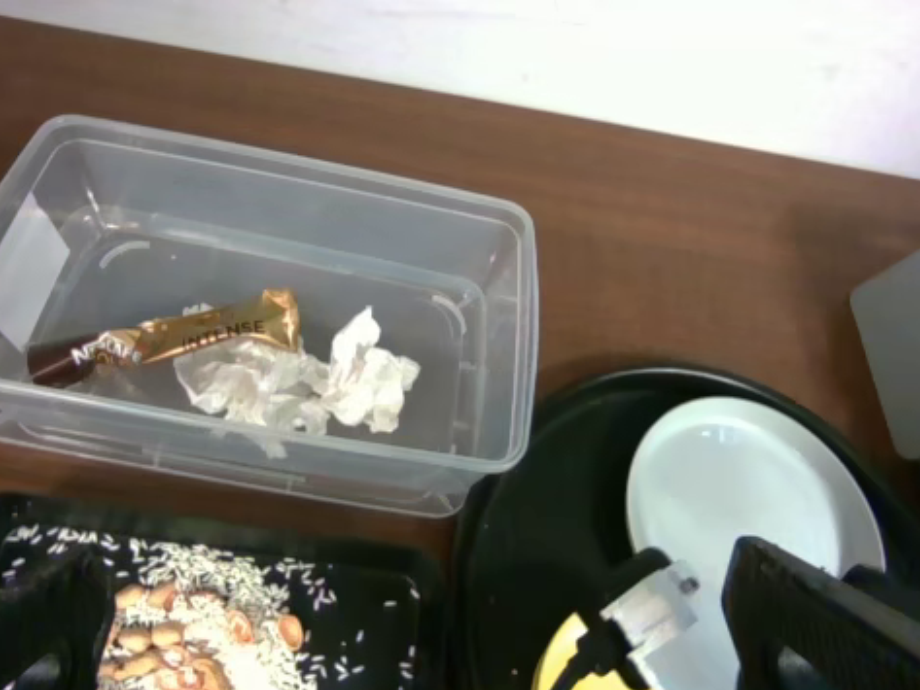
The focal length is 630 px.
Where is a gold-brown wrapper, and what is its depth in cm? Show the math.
Position in the image: (263, 319)
Endpoints: (29, 358), (298, 317)
Span in the image = √((298 − 29)² + (358 − 317)²) = 272 px
Actual span ≈ 16.4 cm
Depth = focal length × actual span ÷ span in the image = 630 × 16.4 ÷ 272 = 38.0 cm
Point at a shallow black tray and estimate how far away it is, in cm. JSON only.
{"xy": [372, 572], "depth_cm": 39.4}
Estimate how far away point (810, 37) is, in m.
0.546
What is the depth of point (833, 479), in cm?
46.5
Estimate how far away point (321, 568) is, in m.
0.390
